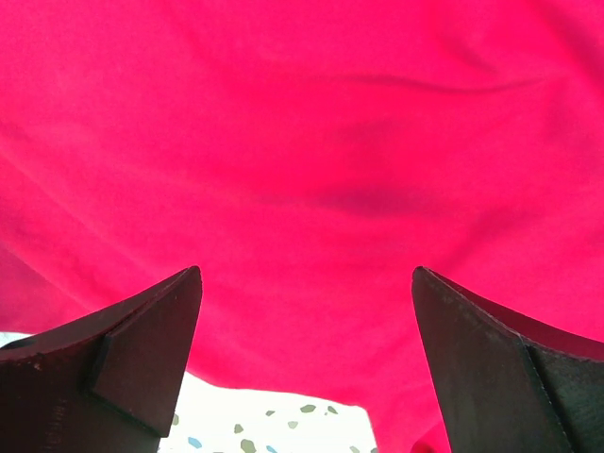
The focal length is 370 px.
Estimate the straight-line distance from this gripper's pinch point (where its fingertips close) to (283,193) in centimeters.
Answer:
8.2

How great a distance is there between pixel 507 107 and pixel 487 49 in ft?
0.096

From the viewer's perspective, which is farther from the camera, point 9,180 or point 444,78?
point 9,180

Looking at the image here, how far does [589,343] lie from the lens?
75 mm

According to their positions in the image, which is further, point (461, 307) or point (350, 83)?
point (350, 83)

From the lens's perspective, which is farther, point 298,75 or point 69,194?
point 69,194

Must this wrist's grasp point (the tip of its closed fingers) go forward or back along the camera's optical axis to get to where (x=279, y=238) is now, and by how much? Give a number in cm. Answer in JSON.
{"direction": "forward", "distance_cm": 8.1}

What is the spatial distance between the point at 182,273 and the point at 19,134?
0.620ft

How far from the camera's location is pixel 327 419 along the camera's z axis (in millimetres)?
286

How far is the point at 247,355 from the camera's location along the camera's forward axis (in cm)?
27.2

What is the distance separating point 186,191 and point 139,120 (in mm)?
49

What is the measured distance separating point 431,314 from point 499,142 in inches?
4.41

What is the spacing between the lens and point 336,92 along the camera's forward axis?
0.193 m

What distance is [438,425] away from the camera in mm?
269

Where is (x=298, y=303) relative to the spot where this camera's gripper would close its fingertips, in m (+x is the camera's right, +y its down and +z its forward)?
(-0.006, 0.029, 0.096)

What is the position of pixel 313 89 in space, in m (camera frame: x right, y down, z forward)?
(0.002, -0.075, 0.194)

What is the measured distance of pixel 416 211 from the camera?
211 millimetres

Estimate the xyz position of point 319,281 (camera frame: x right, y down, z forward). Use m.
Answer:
(0.006, 0.031, 0.237)

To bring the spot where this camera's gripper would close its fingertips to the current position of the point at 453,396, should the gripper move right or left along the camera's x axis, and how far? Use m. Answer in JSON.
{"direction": "right", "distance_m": 0.043}

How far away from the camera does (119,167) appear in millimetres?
232

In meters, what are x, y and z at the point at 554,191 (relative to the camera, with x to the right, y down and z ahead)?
(0.128, -0.022, 0.192)

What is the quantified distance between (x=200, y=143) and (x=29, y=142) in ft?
0.387

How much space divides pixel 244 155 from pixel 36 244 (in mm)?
178

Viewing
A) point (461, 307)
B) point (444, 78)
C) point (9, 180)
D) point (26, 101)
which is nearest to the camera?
point (461, 307)

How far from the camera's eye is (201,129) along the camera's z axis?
0.214m

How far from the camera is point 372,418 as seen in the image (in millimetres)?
277

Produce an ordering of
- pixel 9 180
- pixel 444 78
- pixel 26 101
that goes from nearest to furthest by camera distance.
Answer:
pixel 444 78 < pixel 26 101 < pixel 9 180
